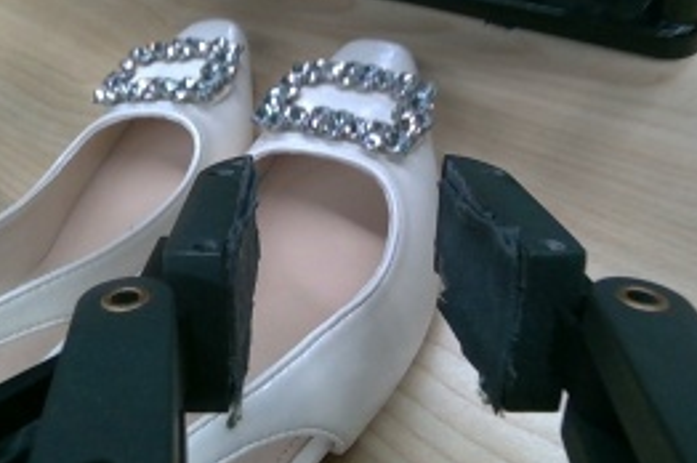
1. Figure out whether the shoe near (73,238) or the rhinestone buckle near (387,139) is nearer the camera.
It looks like the rhinestone buckle is nearer.
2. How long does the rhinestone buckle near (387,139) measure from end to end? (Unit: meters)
I'd guess 0.054 m.
